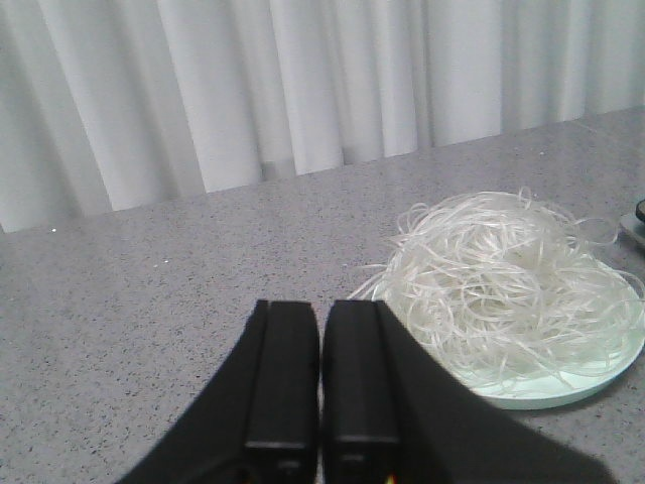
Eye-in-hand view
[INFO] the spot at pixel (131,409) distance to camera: 35.2 cm
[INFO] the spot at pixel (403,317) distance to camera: 34.4 cm
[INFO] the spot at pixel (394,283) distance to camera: 35.4 cm
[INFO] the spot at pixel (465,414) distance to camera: 7.0 cm
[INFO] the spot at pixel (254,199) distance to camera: 65.2 cm
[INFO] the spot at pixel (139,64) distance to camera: 65.5 cm
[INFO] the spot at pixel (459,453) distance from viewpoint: 6.2 cm
